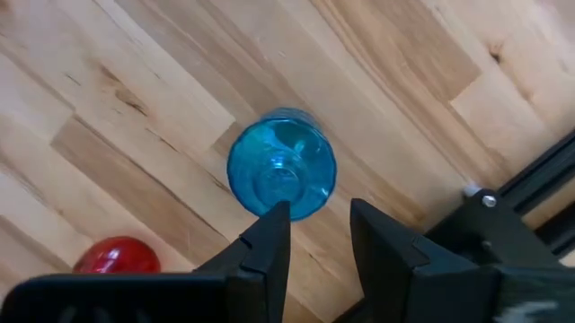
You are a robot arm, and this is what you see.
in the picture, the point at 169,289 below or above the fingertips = below
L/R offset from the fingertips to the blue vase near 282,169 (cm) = left by 1.6
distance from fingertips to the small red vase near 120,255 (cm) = 21.8
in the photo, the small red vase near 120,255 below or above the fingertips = below
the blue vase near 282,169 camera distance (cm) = 14.6
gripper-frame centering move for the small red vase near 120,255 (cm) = left by 15.8 and down by 10.6
